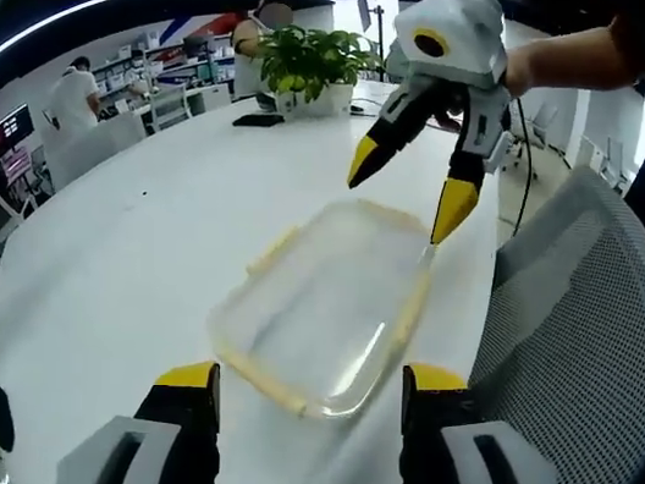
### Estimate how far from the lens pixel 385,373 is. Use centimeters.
18.4 cm

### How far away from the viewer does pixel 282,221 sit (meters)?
0.337 m

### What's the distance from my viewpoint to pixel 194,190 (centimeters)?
41.8 cm

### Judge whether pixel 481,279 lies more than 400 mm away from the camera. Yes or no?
No

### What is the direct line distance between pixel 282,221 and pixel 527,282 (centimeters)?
31.5 cm

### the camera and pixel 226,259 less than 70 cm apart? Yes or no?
Yes

